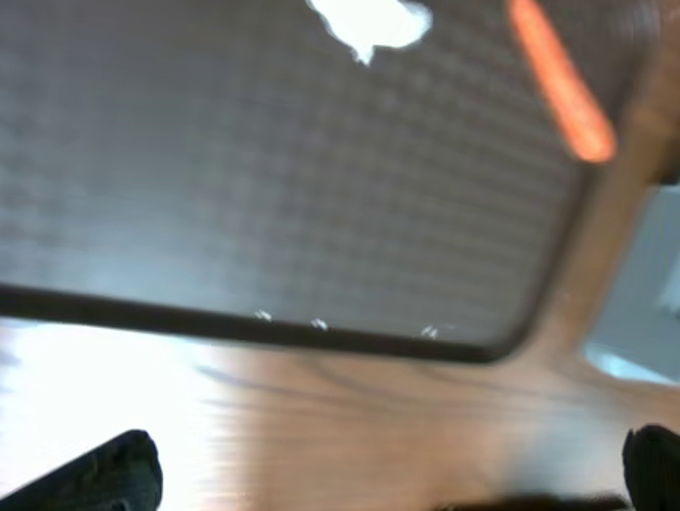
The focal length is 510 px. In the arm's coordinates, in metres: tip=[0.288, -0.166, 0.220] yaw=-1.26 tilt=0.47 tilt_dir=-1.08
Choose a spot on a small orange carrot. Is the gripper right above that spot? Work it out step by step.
Small orange carrot: at (582, 121)
Spot straight below the gripper: (208, 200)
Error right in the image ≈ 0.251 m
Error up in the image ≈ 0.039 m
Image right, in the arm's axes = (cos(yaw), sin(yaw)) = (cos(-1.26), sin(-1.26)) = (0.306, -0.952)
Image up, in the arm's axes = (-sin(yaw), cos(yaw)) = (0.952, 0.306)
Move = error right · image right + error up · image up = 0.251 · (0.306, -0.952) + 0.039 · (0.952, 0.306) = (0.114, -0.227) m
Target = tip + move = (0.288, -0.166) + (0.114, -0.227) = (0.402, -0.393) m
Distance to move = √(0.114² + (-0.227)²) = 0.254 m
Lined up (within 0.02 m)? 0.254 ≥ 0.02, so no
